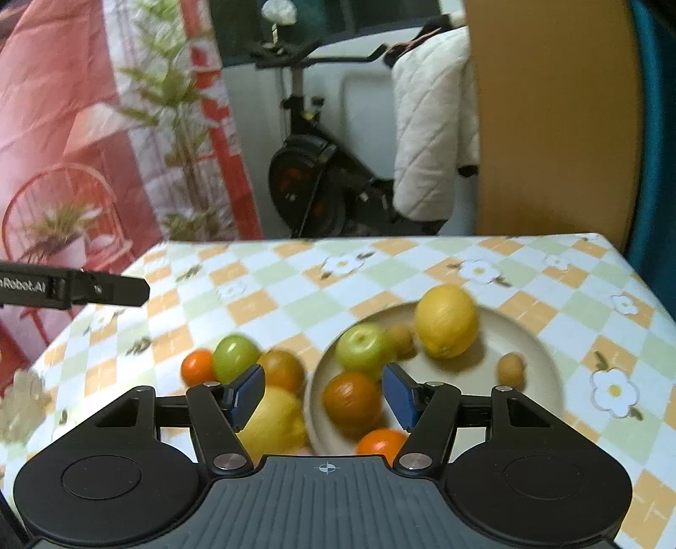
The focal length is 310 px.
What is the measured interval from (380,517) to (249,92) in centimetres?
164.3

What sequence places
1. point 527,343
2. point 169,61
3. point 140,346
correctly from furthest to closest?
point 169,61
point 140,346
point 527,343

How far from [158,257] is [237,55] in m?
1.244

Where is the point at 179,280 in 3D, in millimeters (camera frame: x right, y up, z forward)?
(-235, 24, 469)

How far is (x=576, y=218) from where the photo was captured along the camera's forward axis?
16.12 inches

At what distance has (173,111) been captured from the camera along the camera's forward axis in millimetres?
809

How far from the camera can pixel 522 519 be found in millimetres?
35

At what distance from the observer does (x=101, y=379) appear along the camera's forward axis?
0.998 feet

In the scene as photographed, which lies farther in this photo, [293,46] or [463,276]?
[293,46]

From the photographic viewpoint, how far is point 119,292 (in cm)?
16.4

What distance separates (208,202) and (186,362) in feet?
2.966

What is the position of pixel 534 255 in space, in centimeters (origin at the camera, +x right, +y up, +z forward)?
(28.0, 5.4, 35.6)

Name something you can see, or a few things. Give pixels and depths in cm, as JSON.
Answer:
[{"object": "cream plate", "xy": [545, 359], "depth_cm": 20.0}, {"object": "lemon", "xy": [446, 321], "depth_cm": 22.7}, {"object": "yellow fruit", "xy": [275, 418], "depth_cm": 18.7}, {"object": "green apple", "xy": [235, 354], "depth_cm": 25.4}]

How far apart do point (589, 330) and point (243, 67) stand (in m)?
1.622

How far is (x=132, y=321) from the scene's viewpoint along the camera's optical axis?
0.394m

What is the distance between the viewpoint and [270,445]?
0.180 meters

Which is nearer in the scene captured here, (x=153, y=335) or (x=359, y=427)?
(x=359, y=427)

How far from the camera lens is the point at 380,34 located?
908mm
